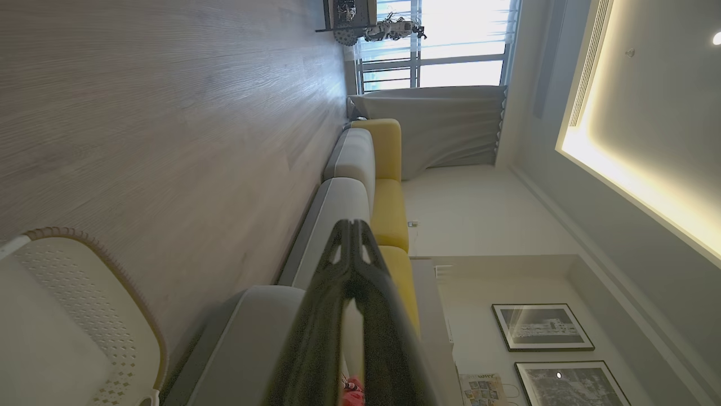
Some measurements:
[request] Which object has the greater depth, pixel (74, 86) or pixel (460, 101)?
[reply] pixel (460, 101)
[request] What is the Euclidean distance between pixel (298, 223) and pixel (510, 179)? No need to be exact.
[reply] 3.3 metres
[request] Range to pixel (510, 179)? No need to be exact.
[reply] 3.7 metres
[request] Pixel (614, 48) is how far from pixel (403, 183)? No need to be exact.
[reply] 2.5 metres
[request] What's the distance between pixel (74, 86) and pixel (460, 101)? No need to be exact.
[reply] 3.7 metres
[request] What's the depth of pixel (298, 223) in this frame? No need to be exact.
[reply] 1.5 metres
